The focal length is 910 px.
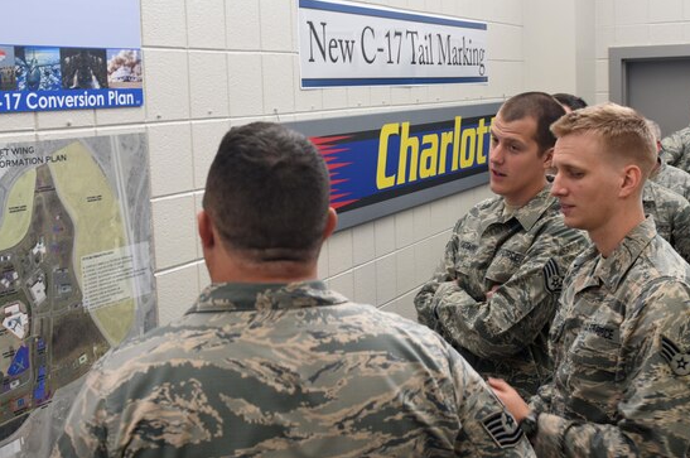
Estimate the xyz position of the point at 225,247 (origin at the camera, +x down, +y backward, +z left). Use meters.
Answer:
(0.03, -1.27, 0.17)

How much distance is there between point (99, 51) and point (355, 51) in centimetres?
140

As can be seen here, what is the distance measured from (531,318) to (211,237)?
1399 millimetres

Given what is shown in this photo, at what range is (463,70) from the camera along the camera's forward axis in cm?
450

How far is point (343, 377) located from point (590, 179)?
3.15 ft

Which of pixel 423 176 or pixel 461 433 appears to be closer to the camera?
pixel 461 433

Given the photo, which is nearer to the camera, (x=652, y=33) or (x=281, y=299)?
(x=281, y=299)

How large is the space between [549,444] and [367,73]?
1.93 metres

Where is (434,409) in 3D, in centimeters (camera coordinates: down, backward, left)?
(25, -130, -12)

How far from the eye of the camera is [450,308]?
2.58 m

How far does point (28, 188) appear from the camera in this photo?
6.56 ft

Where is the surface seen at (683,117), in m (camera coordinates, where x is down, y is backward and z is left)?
(-0.68, -5.74, -2.06)

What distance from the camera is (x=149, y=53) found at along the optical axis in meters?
2.36

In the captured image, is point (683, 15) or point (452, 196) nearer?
point (452, 196)

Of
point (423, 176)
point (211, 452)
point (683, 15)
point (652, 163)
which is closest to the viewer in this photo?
point (211, 452)

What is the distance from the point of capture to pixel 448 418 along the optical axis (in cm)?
132

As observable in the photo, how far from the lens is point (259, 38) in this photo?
284 cm

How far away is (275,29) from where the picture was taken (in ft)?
9.61

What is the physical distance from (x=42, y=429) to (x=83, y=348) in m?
0.21

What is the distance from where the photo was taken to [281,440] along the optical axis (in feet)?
3.94

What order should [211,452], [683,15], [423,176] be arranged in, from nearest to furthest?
[211,452]
[423,176]
[683,15]

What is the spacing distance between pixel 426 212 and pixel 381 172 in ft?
1.91

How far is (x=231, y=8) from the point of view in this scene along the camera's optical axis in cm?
270
